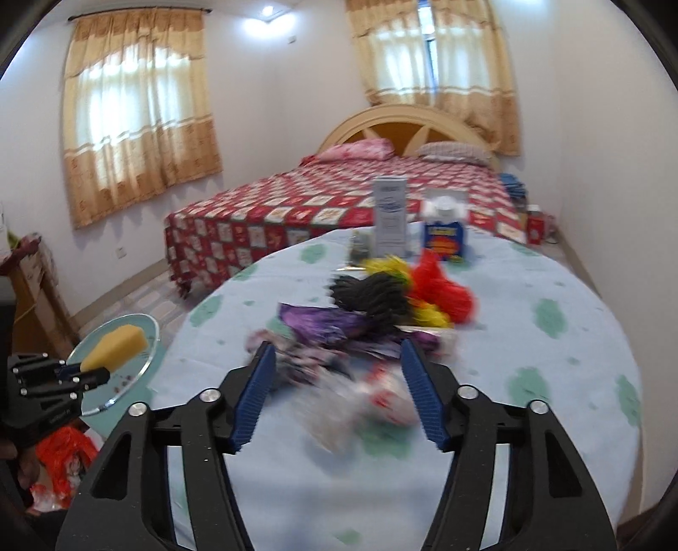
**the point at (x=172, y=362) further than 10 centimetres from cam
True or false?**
True

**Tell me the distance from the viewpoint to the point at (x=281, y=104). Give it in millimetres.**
The depth is 2695 millimetres.

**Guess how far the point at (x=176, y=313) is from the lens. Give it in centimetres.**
It's 143.5 centimetres away.

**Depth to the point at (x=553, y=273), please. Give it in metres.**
Roughly 0.308 metres.

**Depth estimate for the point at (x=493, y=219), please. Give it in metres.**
Approximately 0.609 metres.

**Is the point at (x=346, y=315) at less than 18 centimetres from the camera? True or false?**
False

